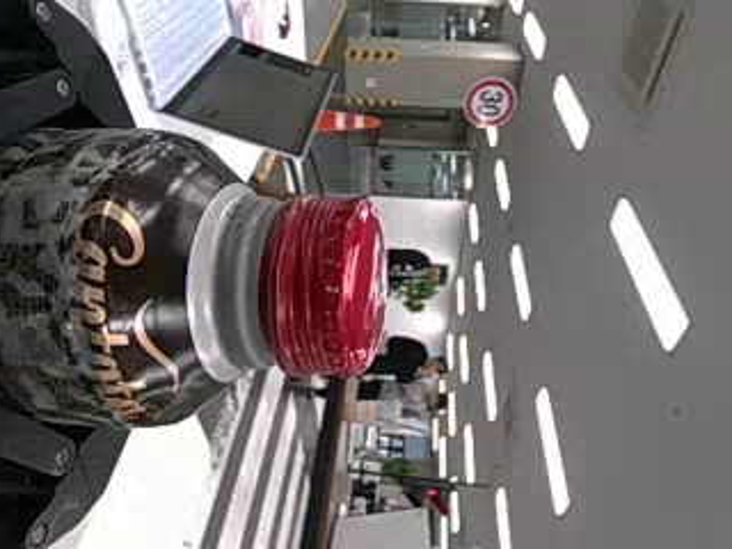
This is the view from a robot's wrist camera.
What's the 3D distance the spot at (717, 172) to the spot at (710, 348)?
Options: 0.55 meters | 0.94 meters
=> 0.94 meters
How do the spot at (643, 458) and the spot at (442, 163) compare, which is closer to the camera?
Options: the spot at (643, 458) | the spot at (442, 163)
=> the spot at (643, 458)
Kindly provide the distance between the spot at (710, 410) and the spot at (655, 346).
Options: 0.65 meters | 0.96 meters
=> 0.65 meters
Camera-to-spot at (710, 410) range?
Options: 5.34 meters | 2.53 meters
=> 2.53 meters
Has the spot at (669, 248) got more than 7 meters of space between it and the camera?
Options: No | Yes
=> No
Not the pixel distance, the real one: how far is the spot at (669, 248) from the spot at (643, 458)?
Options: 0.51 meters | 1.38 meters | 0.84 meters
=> 1.38 meters
